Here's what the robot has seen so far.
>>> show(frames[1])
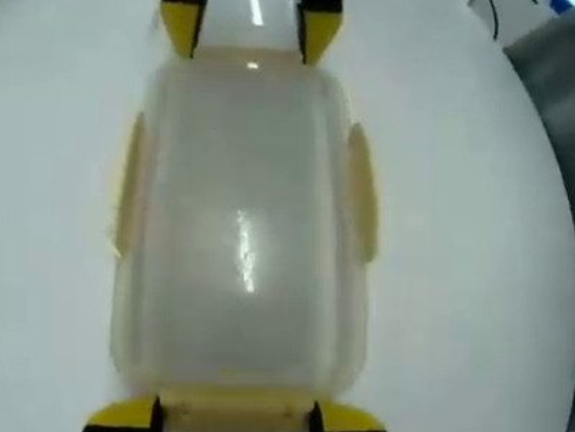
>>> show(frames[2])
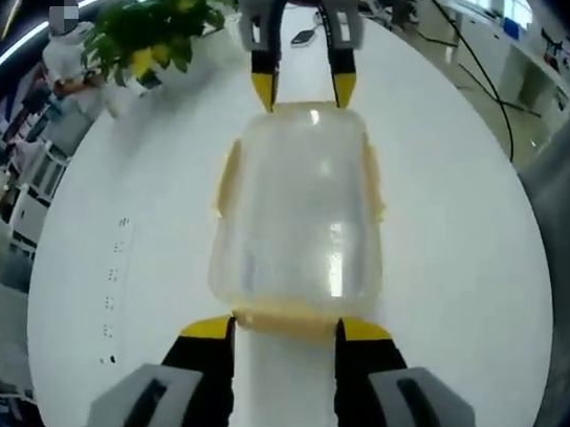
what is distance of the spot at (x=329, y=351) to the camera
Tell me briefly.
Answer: 15.7 cm from the camera.
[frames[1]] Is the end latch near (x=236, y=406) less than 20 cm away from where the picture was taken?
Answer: Yes
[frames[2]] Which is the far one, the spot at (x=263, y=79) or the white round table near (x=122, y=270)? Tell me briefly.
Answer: The white round table near (x=122, y=270), by depth.
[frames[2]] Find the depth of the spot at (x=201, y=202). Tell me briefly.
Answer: Approximately 25.9 cm.
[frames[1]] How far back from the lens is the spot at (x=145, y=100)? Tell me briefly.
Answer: Roughly 15.2 cm from the viewpoint.
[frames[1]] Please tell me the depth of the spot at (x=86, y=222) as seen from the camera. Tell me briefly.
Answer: About 12.6 cm.
